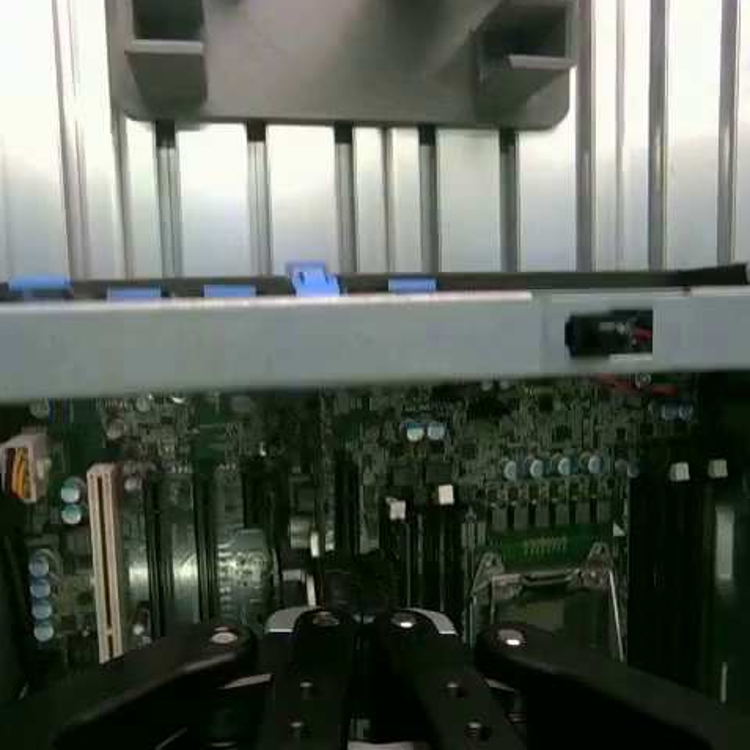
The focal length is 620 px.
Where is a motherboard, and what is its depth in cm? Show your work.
Position in the image: (470, 502)
Endpoints: (27, 535), (628, 516)
Size in the image = sqrt((628 - 27)**2 + (535 - 516)**2) = 601 px
Actual size ~ 27.3 cm
Depth = focal length * actual size / size in the image = 620 * 27.3 / 601 = 28.2 cm
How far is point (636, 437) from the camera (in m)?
0.29
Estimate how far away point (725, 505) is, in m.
0.30
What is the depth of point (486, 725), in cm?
7.6
